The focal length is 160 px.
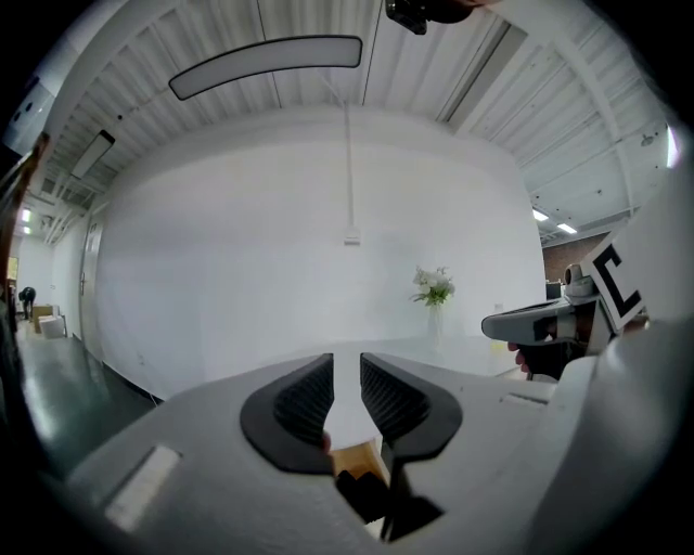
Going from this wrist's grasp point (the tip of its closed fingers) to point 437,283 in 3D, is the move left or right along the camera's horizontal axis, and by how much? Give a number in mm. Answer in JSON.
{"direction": "right", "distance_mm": 358}

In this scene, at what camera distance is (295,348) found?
82.0 centimetres

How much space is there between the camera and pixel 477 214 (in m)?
0.974

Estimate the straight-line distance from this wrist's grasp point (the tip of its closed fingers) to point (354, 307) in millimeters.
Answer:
759

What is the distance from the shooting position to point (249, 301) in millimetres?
823

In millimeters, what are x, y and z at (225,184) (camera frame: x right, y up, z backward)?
(-820, 631, -866)

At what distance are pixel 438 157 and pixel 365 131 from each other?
0.589m

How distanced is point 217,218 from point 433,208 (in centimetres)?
138.7

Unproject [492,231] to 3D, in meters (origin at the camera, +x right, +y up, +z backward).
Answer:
(1.110, 0.354, -0.973)

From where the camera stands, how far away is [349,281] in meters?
0.870

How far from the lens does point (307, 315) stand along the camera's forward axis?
840mm

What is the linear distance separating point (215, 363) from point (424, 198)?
5.518 ft

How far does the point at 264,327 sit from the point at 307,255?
1.525 ft

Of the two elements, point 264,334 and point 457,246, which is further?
point 457,246

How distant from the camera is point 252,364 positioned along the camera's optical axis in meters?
0.791

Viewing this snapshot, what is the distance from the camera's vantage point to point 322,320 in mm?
844

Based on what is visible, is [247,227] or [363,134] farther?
[363,134]

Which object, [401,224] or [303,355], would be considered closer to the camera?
[303,355]

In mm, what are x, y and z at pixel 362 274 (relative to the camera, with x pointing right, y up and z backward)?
(87, 17, -878)

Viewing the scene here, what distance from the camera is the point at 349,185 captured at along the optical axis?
917 mm

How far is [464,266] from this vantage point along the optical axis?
3.041 ft

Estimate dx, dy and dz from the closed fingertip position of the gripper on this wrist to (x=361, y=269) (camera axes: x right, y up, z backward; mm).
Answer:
(74, 100, -770)

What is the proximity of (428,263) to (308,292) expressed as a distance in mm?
711

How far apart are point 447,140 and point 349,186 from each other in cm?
107.9

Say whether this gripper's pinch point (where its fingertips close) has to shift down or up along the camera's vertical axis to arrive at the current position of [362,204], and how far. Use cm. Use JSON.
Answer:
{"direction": "up", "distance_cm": 48.8}
